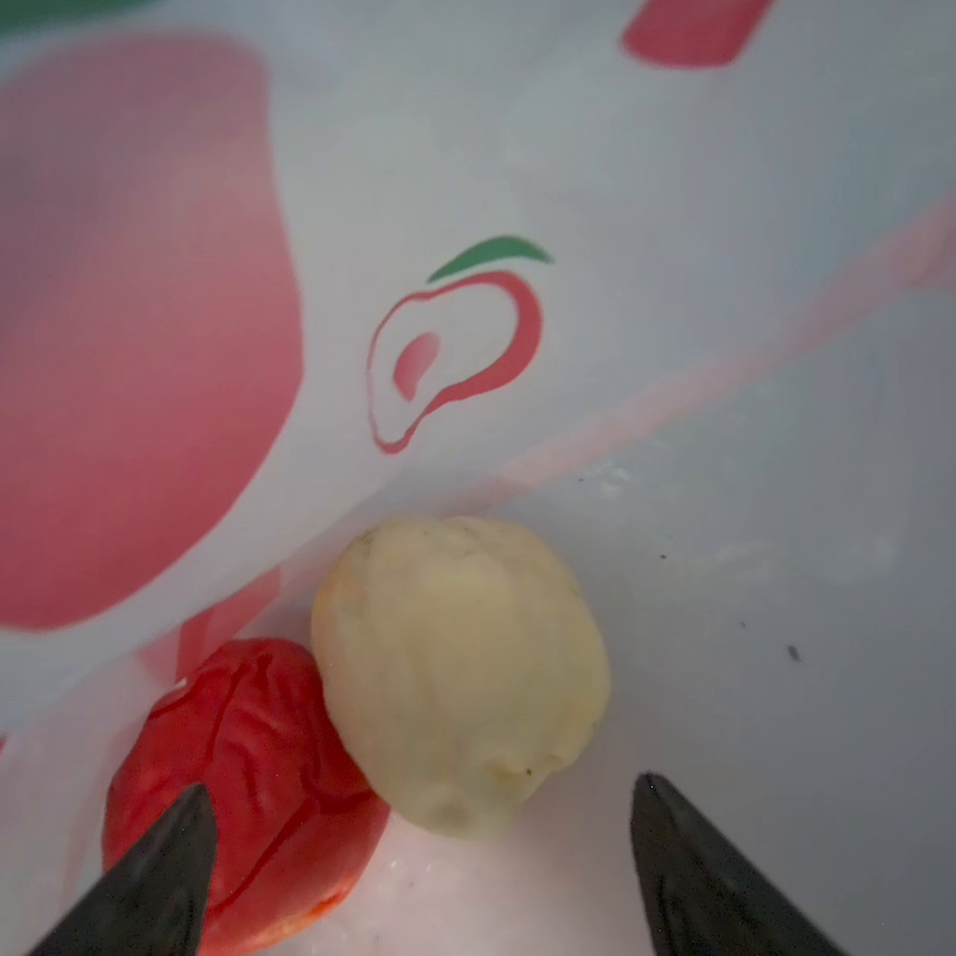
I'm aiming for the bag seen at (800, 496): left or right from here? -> right
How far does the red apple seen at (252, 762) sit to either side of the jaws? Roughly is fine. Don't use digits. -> thirty-six millimetres left
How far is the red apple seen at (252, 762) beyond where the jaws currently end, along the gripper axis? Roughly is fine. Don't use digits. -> twenty-one millimetres
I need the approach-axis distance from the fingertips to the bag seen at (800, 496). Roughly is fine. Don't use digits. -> eighty-six millimetres
